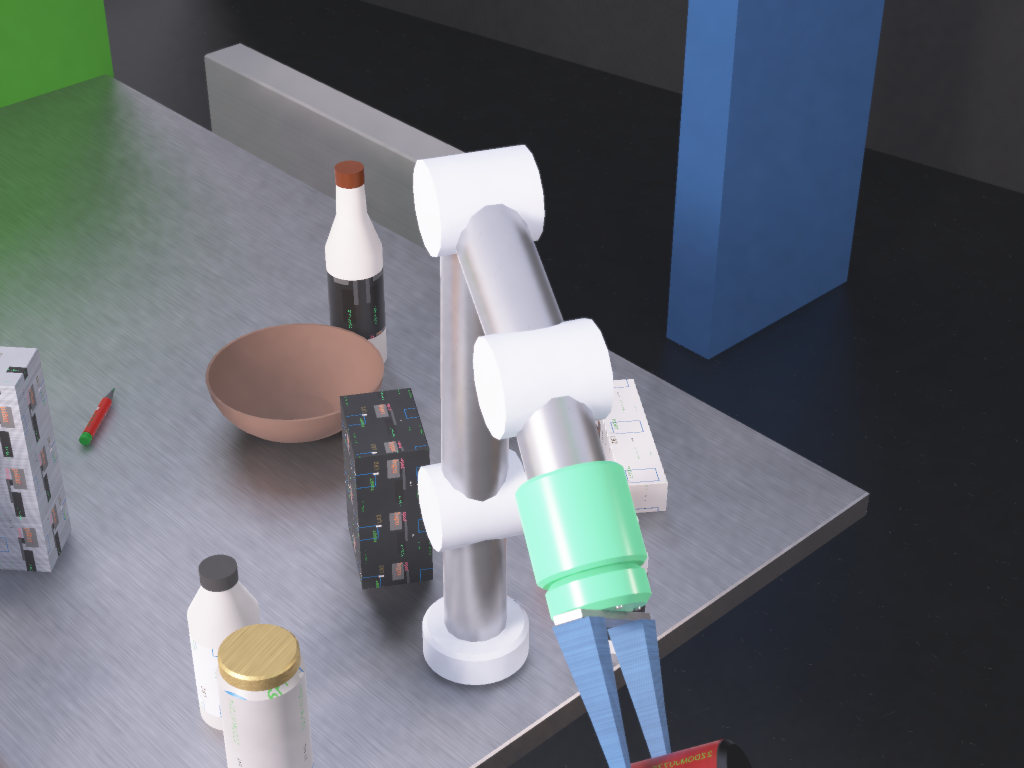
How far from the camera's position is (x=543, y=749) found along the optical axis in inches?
91.21

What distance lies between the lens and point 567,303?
3301 millimetres

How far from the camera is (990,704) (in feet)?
7.849

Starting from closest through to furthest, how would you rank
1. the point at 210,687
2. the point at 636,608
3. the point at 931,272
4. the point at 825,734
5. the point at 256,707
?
the point at 636,608
the point at 256,707
the point at 210,687
the point at 825,734
the point at 931,272

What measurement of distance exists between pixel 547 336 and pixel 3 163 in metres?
1.342

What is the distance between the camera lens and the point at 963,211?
3.626m

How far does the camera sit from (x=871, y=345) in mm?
3179

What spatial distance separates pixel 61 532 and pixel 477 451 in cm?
48.0

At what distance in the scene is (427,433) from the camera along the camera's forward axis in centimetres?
171.6

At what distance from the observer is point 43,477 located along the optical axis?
1499mm

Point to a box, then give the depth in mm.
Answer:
[385,487], 1456 mm

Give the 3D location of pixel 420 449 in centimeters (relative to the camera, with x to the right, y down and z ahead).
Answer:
(-7.9, 5.6, 144.2)

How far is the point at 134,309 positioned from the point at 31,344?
0.410 ft

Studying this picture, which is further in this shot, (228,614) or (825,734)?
(825,734)

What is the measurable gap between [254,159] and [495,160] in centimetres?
112.8

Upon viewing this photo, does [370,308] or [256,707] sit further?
[370,308]

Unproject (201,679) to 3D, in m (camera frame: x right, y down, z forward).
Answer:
(-0.250, 0.238, 1.348)

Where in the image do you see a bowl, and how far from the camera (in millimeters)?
(292,379), 1779 millimeters

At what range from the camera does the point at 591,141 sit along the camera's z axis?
3904 millimetres
